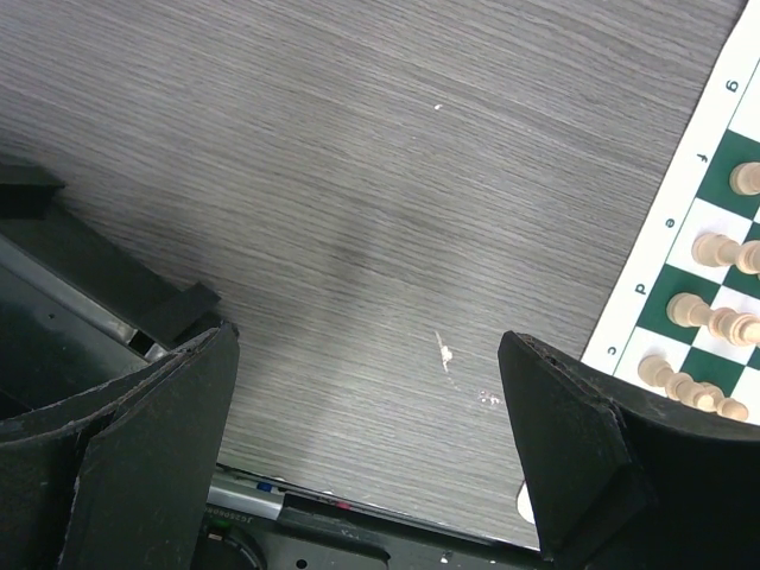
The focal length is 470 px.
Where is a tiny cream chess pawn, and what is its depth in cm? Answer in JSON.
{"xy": [740, 184], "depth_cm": 23.7}
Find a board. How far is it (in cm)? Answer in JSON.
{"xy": [695, 202], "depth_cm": 24.4}
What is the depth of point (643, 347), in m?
0.258
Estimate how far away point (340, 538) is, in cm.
27.2
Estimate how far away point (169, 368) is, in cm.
10.6
